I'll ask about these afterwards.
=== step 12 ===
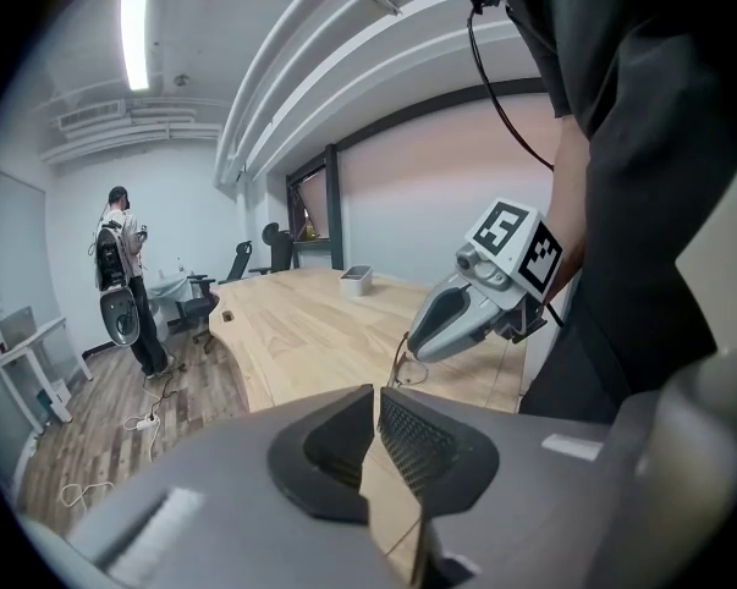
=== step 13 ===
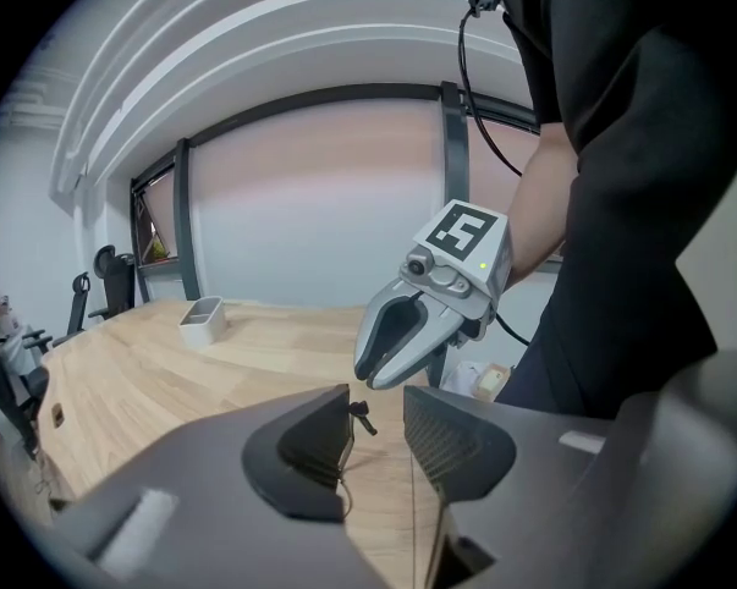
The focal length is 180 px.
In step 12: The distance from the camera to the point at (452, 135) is 0.823m.
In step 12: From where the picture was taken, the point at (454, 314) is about 0.223m away.
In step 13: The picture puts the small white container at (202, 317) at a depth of 0.405m.
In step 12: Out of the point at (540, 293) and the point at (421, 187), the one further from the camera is the point at (421, 187).
